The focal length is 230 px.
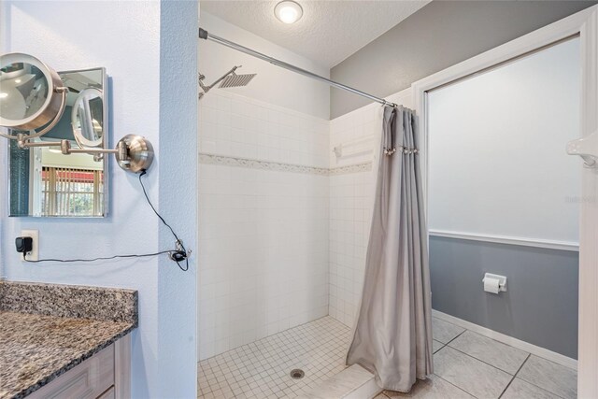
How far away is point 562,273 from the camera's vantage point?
5.67 feet

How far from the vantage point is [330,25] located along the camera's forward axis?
6.14 feet

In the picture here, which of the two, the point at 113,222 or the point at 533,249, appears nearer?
the point at 113,222

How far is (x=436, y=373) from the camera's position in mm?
1596

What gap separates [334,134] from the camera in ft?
7.90

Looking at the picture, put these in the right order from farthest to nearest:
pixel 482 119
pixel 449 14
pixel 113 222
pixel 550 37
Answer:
pixel 482 119 > pixel 449 14 > pixel 550 37 > pixel 113 222

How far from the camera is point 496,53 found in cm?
132

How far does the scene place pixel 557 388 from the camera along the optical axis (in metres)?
1.46

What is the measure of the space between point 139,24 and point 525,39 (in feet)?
5.86

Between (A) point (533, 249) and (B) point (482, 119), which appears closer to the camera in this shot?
(A) point (533, 249)

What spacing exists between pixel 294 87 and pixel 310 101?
210 millimetres

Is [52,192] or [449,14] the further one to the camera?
[449,14]

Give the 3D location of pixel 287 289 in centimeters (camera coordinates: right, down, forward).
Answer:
(-11, 82, 214)

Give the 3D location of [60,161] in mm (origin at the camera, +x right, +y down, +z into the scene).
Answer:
(-864, -139, 849)

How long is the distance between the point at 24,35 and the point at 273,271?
6.22 feet

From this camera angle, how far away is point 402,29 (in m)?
1.83

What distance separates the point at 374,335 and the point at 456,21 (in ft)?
6.94

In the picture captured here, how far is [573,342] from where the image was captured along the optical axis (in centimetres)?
165

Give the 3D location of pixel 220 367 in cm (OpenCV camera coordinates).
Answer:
(-56, 119, 165)

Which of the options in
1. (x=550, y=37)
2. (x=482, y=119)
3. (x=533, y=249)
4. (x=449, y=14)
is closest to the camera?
(x=550, y=37)

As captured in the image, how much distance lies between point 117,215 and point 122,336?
0.39m

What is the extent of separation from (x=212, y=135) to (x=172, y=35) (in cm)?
99

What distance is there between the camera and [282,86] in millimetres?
2137
